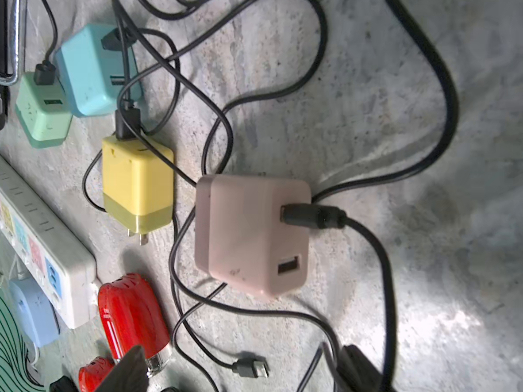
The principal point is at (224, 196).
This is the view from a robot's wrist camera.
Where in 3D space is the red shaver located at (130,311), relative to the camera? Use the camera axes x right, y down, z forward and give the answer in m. (-0.076, 0.079, 0.213)
